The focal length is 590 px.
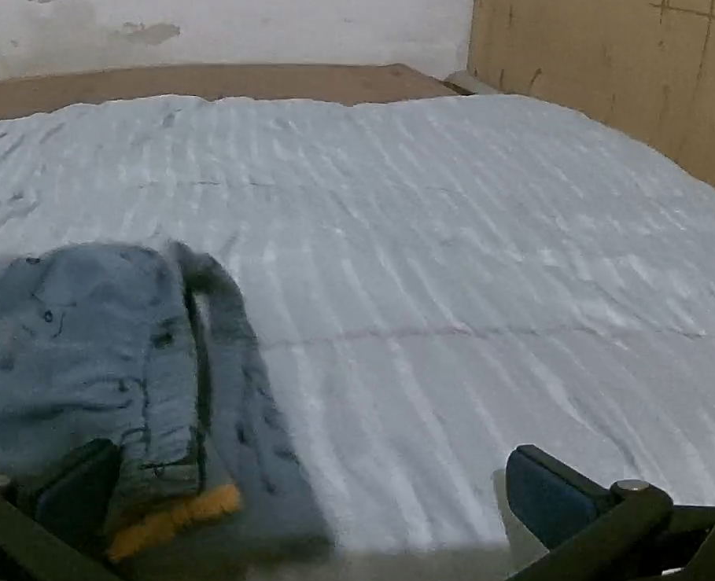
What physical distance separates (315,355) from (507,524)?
0.343 feet

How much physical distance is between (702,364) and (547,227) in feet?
0.542

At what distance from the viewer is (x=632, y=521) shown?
0.078 m

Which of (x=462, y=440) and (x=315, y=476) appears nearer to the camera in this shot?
(x=315, y=476)

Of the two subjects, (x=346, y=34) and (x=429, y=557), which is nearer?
(x=429, y=557)

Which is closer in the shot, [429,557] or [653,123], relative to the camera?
[429,557]

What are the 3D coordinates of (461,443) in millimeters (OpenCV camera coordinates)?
(34, 49, 183)

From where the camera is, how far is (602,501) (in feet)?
0.308

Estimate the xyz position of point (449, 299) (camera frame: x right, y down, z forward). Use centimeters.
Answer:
(4.4, 0.4, 27.9)

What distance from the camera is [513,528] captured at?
14.7cm

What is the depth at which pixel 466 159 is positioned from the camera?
1.609ft

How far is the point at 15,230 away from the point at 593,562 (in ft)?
1.209

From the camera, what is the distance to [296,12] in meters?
1.326

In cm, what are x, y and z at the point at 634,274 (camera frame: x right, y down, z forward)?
(16.6, -1.0, 32.4)

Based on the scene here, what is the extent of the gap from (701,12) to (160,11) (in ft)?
3.812

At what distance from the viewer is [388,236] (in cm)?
34.9

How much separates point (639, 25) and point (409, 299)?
2.584ft

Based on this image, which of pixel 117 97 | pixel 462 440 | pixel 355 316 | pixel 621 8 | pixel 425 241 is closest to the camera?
pixel 462 440

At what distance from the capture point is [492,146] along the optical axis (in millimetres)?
525

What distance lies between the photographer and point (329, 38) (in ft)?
4.500

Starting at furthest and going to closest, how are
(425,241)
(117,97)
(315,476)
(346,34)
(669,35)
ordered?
(346,34), (117,97), (669,35), (425,241), (315,476)

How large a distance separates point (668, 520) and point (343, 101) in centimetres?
99.0

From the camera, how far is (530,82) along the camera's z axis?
1147 millimetres
